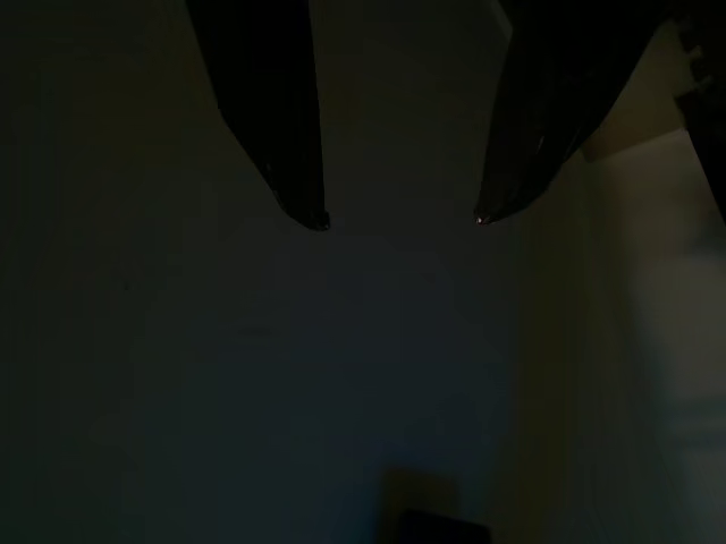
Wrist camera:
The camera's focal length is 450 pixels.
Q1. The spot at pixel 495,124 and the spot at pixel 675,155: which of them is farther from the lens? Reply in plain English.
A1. Farther: the spot at pixel 675,155

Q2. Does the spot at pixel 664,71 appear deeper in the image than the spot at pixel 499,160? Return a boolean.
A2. True

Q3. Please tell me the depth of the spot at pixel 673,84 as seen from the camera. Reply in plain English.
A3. 83.4 cm from the camera.

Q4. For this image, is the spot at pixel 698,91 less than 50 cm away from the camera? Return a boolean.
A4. False

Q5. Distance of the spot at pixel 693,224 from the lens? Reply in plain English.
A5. Roughly 80.9 cm.

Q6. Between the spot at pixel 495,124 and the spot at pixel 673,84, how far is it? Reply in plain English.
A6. Looks like 97.7 cm.

